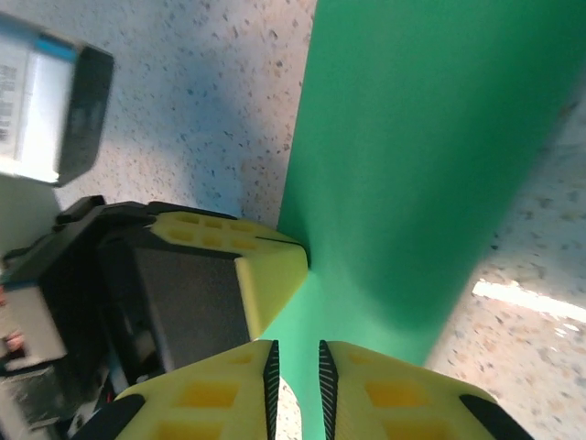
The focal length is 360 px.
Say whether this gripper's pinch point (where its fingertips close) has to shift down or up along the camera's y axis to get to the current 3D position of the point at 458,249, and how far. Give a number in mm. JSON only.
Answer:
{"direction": "up", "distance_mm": 26}

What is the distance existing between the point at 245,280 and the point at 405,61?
0.087m

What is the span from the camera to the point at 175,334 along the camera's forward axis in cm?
12.7

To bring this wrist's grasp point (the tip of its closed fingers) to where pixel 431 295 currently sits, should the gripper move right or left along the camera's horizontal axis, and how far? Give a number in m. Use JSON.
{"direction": "right", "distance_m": 0.046}

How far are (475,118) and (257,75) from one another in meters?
0.087

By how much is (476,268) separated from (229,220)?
0.101 m

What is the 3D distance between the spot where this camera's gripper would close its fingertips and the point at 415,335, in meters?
0.060

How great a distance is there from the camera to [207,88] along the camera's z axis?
17.1 cm

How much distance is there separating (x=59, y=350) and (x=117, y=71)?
0.188 meters

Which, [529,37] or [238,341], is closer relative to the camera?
[529,37]

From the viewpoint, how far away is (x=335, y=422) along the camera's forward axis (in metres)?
0.068

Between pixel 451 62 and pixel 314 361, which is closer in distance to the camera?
pixel 451 62

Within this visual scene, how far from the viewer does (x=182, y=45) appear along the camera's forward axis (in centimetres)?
17.4

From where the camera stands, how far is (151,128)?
0.714ft

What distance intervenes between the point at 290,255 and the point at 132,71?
15.6 cm

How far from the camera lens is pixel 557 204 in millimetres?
92

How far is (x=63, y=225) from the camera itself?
0.444ft

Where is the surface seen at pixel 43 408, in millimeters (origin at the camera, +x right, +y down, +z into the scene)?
(-70, 51, 99)

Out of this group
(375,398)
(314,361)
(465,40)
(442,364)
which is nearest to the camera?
(375,398)

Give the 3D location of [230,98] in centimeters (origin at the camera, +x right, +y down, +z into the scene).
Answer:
(-2.9, -5.7, 16.2)

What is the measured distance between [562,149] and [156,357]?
0.486 feet

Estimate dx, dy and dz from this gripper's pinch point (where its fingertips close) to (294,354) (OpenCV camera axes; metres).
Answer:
(-0.001, 0.034, 0.095)

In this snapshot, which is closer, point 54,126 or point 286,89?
point 54,126

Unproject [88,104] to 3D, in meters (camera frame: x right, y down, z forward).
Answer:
(-0.065, -0.038, 0.112)

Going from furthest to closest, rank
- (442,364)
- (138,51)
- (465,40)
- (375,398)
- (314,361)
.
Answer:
1. (138,51)
2. (314,361)
3. (442,364)
4. (465,40)
5. (375,398)

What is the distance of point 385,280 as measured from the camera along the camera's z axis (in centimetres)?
13.5

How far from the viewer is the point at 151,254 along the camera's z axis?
11.7 cm
